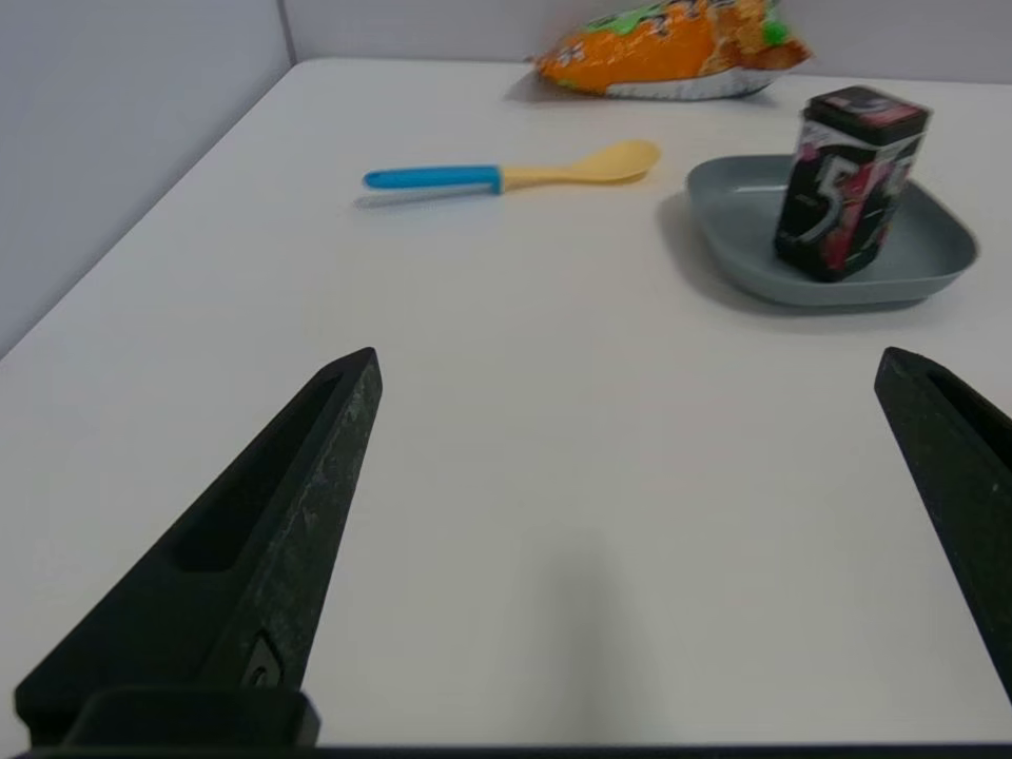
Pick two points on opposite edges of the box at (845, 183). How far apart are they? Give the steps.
Actual span ≈ 5.1 cm
Edges: (794, 165), (898, 203)
Span in the image = √((898 − 794)² + (203 − 165)²) = 111 px
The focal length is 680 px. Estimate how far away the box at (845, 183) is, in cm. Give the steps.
Depth = focal length × actual span / span in the image = 680 × 5.1 / 111 = 31.2 cm
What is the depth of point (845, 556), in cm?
22.0
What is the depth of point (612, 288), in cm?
33.2
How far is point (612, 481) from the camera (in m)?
0.242
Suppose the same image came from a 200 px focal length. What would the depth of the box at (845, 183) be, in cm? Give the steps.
Depth = focal length × actual span / span in the image = 200 × 5.1 / 111 = 9.2 cm
